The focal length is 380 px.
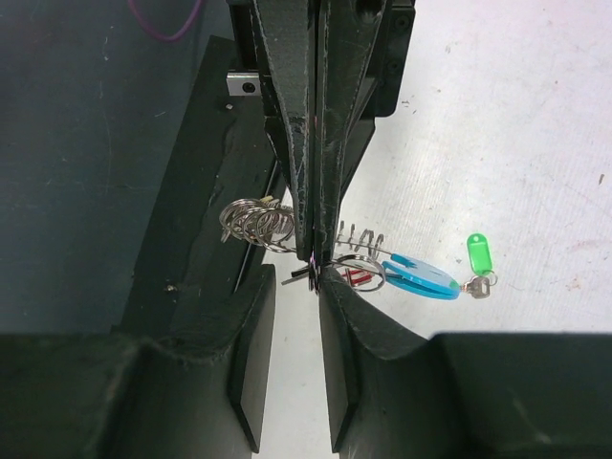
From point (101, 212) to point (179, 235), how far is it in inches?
4.49

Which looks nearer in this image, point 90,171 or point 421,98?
point 421,98

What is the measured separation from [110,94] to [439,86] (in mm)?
431

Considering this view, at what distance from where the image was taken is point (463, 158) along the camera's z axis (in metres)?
0.445

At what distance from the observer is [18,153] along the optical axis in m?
0.518

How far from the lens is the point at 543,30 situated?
17.47 inches

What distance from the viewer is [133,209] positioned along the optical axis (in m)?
0.491

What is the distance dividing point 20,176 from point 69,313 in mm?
203

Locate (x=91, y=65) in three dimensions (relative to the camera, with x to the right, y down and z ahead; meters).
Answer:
(-0.294, -0.225, 0.515)

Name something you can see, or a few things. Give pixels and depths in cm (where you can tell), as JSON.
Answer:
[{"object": "keyring", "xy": [255, 222]}, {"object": "green-tagged key", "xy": [480, 283], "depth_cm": 43.2}]

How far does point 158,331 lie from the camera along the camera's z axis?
474 millimetres

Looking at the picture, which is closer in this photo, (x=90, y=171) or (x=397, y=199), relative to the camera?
(x=397, y=199)

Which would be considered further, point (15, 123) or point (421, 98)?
point (15, 123)

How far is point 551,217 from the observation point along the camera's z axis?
428 mm

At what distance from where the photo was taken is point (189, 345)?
6.9 centimetres

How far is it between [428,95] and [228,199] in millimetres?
278

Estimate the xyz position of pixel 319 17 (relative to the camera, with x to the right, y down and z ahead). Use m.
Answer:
(0.005, -0.064, 0.114)

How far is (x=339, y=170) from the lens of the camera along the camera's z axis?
0.122 metres
